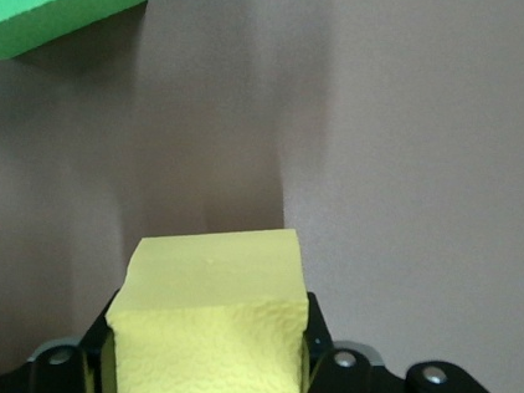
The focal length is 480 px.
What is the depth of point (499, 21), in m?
0.196
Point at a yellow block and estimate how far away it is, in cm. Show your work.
Location: (206, 316)
Opposite edges: (116, 337), (301, 337)
Apparent size = 301 - 116 = 185 px
Physical size ≈ 4.8 cm
Depth = focal length * physical size / apparent size = 480 * 4.8 / 185 = 12.5 cm
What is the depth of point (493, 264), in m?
0.216
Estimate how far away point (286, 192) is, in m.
0.204
